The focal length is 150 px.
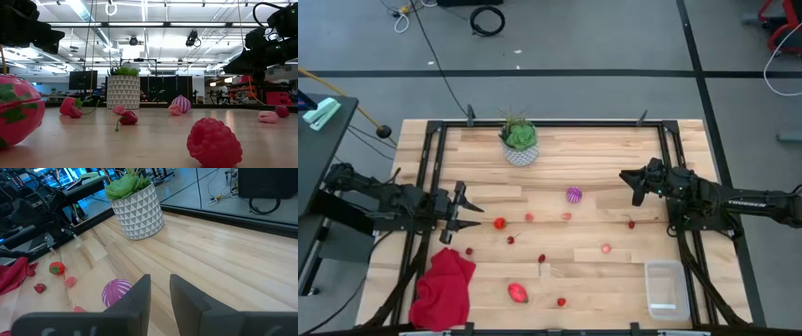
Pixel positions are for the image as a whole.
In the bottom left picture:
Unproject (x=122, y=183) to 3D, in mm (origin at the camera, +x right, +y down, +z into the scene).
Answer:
(-63, -174, 377)

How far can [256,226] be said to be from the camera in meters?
0.30

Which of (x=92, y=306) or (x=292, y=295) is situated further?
(x=92, y=306)

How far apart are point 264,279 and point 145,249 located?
0.25m

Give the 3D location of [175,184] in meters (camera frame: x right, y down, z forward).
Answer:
(0.707, -1.733, 3.800)

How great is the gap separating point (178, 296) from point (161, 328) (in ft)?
0.51

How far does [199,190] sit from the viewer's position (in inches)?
116.37

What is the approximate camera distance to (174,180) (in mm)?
4110

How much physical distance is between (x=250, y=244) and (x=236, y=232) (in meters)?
0.05

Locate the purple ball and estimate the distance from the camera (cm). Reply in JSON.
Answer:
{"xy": [117, 291], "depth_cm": 25.1}

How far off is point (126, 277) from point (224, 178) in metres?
3.43

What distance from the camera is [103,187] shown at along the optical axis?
3.190 ft

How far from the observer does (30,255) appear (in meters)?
0.61

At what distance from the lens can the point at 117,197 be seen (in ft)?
1.23

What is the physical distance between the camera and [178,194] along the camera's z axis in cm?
323.2

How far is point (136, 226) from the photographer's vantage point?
41.1cm

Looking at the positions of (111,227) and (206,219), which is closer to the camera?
(206,219)

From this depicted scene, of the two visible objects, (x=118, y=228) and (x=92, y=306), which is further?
(x=118, y=228)
